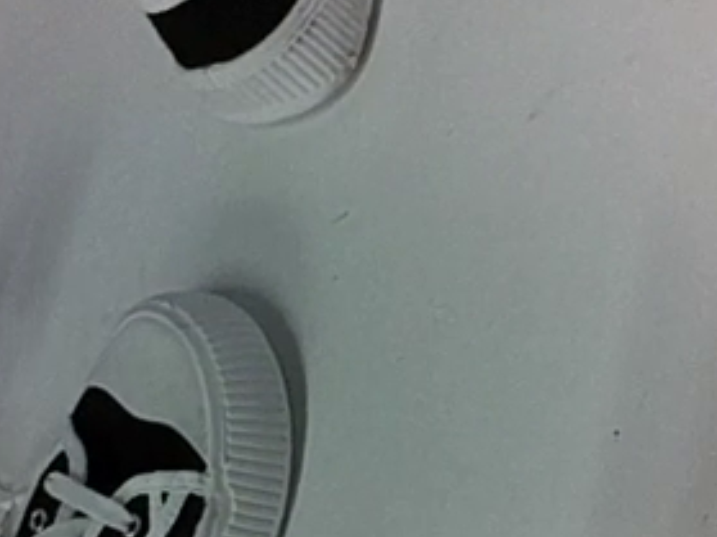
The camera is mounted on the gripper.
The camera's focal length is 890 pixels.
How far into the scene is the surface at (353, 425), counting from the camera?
30.0 cm.
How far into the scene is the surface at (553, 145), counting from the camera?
29.0 cm.
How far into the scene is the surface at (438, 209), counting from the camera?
30.8 cm.
